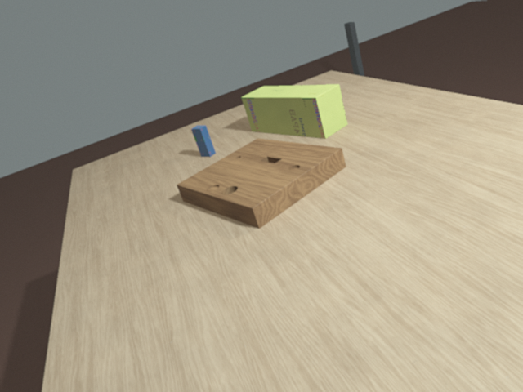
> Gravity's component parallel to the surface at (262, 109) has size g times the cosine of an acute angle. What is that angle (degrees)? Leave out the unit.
0
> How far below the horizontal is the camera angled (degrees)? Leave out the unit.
25
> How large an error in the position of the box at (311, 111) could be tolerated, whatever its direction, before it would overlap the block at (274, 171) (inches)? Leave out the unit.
3
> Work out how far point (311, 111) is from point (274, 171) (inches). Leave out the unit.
8
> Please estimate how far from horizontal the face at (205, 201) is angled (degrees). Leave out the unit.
90
